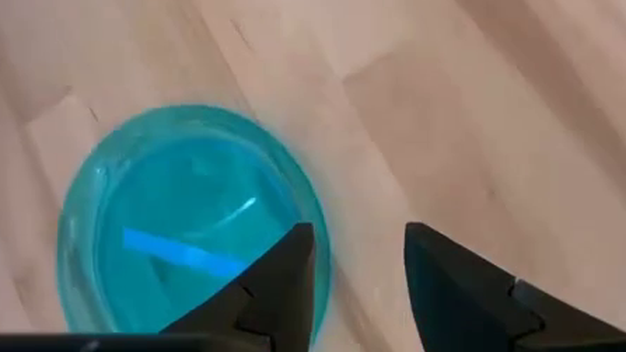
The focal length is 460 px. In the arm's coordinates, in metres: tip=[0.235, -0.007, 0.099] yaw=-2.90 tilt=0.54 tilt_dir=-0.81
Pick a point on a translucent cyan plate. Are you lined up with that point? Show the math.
Translucent cyan plate: pixel (191, 192)
Going straight down, the gripper lands at: (410, 223)
Gap right in the image ≈ -0.116 m
Gap up in the image ≈ 0.015 m
Image right, in the arm's axes = (cos(yaw), sin(yaw)) = (cos(-2.90), sin(-2.90)) = (-0.971, -0.239)
Image up, in the arm's axes = (-sin(yaw), cos(yaw)) = (0.239, -0.971)
Move = gap right * image right + gap up * image up = -0.116 * (-0.971, -0.239) + 0.015 * (0.239, -0.971) = (0.116, 0.013) m
Target = tip + move = (0.235, -0.007) + (0.116, 0.013) = (0.351, 0.006) m
Length of the move = sqrt(0.116^2 + 0.013^2) = 0.117 m
Lined up (within 0.02 m)? 0.117 >= 0.02, so no
